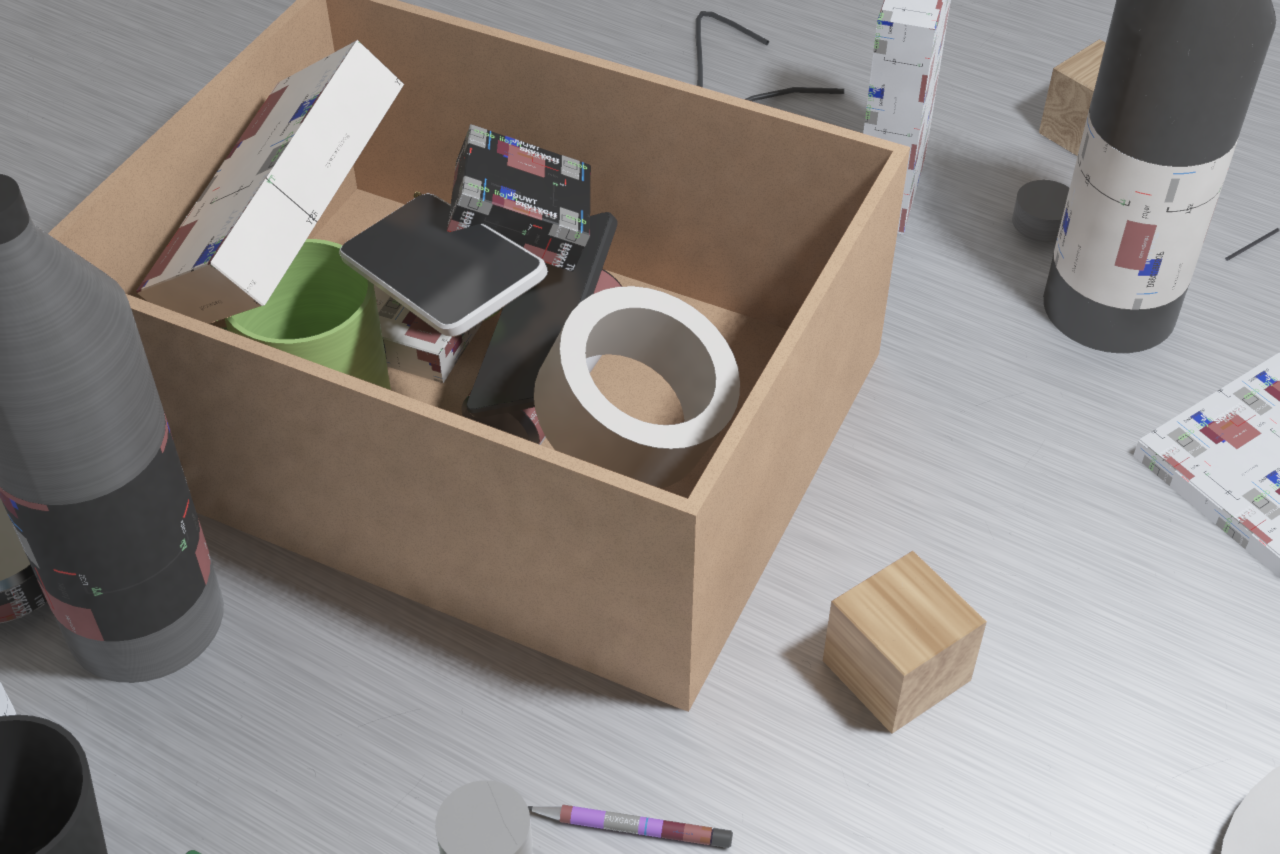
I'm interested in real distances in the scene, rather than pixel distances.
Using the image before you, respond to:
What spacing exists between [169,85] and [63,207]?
150 mm

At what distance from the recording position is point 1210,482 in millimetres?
991

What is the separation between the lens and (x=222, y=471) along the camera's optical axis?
94.7 cm

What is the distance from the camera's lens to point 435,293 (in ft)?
3.001

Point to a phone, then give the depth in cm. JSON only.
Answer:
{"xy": [442, 265], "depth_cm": 93.5}

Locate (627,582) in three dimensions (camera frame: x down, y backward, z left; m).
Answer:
(0.079, -0.841, 0.006)

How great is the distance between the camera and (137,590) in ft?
2.826

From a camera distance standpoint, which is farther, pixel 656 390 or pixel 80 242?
pixel 656 390

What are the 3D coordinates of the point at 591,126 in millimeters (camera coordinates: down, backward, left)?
(-189, -1046, 30)

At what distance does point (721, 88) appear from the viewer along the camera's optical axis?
1.272 m

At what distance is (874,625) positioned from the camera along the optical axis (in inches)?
34.28

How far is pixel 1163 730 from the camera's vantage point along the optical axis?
89.5 cm

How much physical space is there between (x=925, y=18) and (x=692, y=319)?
0.268 m

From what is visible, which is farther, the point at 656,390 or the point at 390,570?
the point at 656,390

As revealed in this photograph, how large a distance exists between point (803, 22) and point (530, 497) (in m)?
0.644

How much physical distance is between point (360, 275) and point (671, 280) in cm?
22.0

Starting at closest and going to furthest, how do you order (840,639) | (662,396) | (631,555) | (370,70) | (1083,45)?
(631,555) < (840,639) < (370,70) < (662,396) < (1083,45)

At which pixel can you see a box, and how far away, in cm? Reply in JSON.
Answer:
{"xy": [906, 81], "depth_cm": 106.7}

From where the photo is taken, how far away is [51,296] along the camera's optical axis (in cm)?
73.7
